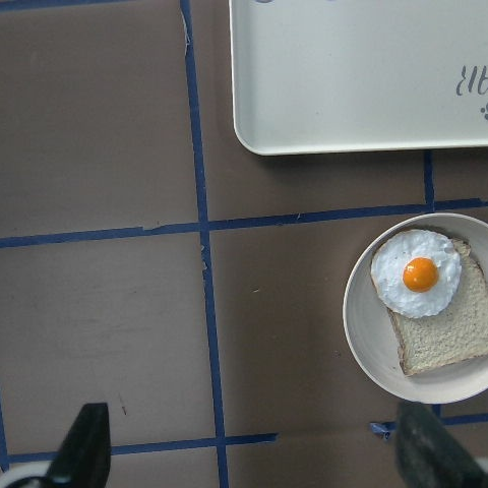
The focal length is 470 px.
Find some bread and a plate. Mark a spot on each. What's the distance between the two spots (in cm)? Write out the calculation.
Bread: at (464, 332), depth ≈ 49.0 cm
Plate: at (373, 343), depth ≈ 49.9 cm
Gap in the image plane ≈ 9.2 cm
Depth gap = 49.9 - 49.0 = 0.9 cm
Distance = sqrt(gap in the image plane^2 + depth gap^2) = sqrt(9.2^2 + 0.9^2) = 9.2 cm
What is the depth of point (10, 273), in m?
0.499
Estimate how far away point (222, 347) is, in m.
0.510
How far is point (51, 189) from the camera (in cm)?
49.2
